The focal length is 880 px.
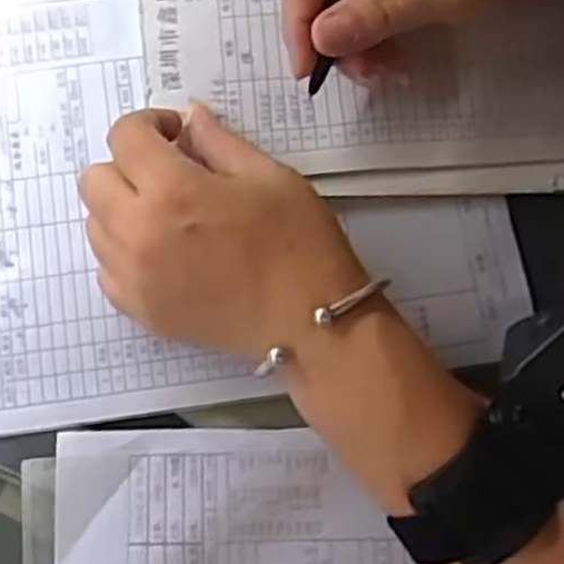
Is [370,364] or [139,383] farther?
[139,383]

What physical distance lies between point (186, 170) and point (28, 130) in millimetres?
112

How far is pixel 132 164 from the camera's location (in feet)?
1.10

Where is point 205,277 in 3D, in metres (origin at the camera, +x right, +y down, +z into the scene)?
(-0.029, -0.002, 0.328)

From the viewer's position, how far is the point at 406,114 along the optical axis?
0.40 m

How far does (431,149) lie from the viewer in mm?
397

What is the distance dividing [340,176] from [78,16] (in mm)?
151

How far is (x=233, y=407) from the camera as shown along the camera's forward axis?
380 millimetres

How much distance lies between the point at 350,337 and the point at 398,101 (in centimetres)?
12.9

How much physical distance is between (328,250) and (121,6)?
176 mm

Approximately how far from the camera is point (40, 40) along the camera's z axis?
0.41 metres

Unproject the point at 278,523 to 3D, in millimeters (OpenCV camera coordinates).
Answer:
(-2, 98, 366)

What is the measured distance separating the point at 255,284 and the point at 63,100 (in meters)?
0.15

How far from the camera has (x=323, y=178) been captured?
394 mm

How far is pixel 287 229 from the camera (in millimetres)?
326

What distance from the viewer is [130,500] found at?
365 mm

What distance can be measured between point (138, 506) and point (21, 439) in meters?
0.06

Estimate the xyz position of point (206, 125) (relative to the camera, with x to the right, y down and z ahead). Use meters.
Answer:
(-0.033, -0.068, 0.375)

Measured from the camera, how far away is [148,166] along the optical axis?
33.1 cm
